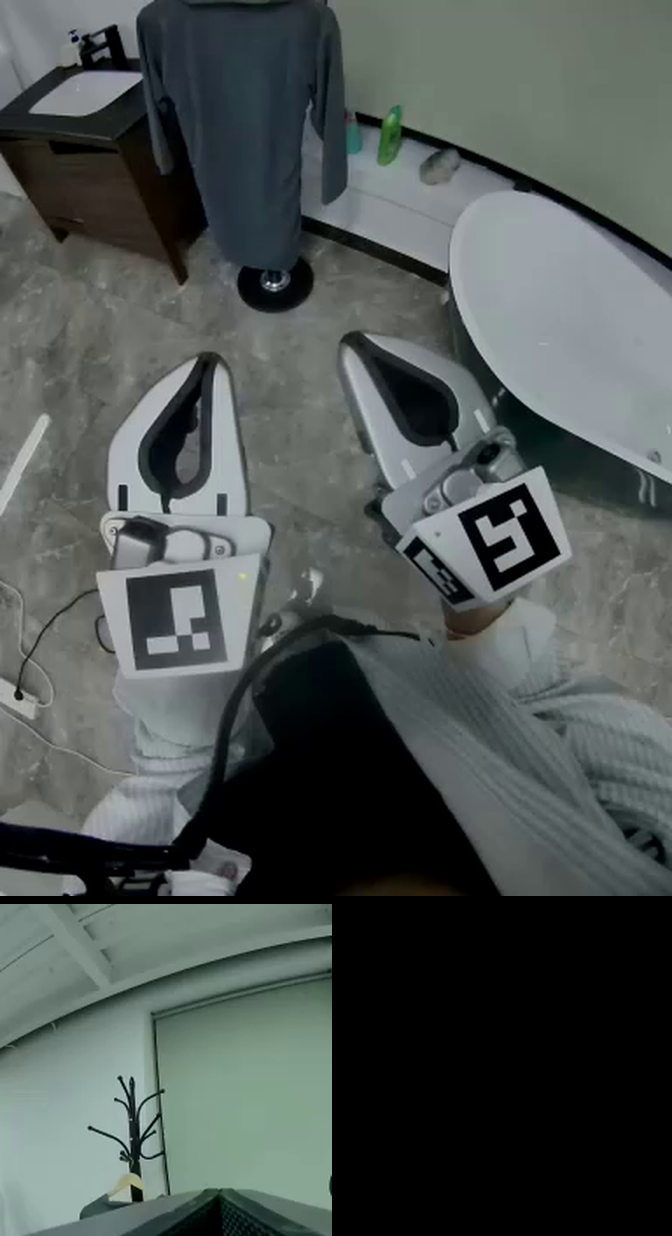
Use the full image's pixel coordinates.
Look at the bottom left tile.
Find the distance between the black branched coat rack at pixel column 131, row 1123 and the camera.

About 1.07 m

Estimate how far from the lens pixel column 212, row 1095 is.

About 1.50 m

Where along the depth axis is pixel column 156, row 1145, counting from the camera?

About 1.49 m

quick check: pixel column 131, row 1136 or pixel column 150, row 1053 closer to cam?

Pixel column 131, row 1136

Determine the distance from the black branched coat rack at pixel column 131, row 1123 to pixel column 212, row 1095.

About 0.65 m

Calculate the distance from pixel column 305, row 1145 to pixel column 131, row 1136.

About 1.00 m

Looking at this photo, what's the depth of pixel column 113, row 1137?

About 1.04 m

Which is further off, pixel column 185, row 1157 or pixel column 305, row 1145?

Pixel column 185, row 1157

